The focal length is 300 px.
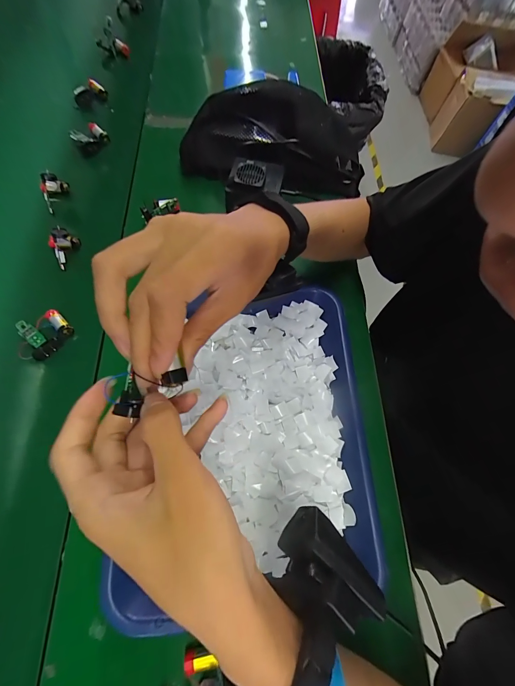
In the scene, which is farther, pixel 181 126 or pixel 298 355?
pixel 181 126

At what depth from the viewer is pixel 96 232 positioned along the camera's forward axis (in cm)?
50.4

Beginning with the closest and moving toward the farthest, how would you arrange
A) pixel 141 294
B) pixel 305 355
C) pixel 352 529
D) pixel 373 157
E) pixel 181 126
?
pixel 141 294 → pixel 352 529 → pixel 305 355 → pixel 181 126 → pixel 373 157

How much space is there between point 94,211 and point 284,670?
1.970 feet

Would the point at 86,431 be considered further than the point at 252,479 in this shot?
No

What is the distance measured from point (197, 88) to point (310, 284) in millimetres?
766

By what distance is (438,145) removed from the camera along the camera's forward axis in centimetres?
178.1

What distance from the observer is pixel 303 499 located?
0.31m

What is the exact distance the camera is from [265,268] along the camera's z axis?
0.21 meters

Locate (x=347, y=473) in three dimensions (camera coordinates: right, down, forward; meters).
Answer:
(0.093, 0.136, 0.313)

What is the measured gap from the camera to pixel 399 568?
0.993ft

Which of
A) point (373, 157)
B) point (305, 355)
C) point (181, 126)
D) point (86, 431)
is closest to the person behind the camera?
point (86, 431)

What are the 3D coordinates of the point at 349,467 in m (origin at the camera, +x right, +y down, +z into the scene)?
(0.095, 0.129, 0.314)

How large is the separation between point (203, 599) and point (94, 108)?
0.78m

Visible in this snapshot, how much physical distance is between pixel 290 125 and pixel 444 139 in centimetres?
178.0

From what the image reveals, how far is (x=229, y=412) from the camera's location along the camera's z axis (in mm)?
339

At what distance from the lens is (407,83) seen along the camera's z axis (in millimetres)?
2091

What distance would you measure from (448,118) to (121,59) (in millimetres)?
1813

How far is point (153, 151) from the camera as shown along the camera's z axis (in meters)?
0.53

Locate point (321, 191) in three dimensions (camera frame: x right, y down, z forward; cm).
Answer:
(10.4, -24.5, 49.0)

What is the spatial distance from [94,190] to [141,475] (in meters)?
0.51

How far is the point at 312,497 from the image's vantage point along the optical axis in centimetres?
30.9

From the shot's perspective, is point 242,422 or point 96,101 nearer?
point 242,422
